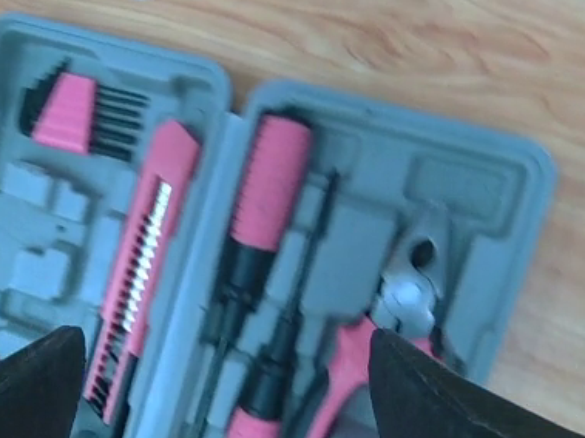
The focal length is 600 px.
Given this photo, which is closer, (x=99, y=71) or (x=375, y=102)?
(x=375, y=102)

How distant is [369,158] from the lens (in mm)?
254

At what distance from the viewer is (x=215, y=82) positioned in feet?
0.83

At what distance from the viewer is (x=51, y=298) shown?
10.60 inches

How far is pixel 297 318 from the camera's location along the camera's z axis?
0.25 metres

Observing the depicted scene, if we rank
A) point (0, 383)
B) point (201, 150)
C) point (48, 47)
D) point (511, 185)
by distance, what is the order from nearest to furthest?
1. point (0, 383)
2. point (511, 185)
3. point (201, 150)
4. point (48, 47)

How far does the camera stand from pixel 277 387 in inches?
9.66

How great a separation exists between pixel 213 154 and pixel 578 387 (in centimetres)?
17.8

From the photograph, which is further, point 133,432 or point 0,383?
point 133,432

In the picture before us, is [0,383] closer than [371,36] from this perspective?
Yes

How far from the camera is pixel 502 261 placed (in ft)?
0.77

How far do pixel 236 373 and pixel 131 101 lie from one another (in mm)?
131

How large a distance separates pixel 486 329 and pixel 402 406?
0.404 ft

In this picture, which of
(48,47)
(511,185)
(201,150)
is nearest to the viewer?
(511,185)

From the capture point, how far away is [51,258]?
26.5 cm

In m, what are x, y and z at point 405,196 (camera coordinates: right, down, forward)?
(0.046, -0.009, 0.251)

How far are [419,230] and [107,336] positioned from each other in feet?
0.46

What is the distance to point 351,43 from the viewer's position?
26.9cm

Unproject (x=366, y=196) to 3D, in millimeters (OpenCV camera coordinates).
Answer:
(30, -9, 252)

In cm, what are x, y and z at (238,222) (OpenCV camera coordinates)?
(-2.3, 0.2, 24.9)

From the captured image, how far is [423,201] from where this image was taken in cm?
24.7

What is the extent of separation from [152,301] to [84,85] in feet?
0.34
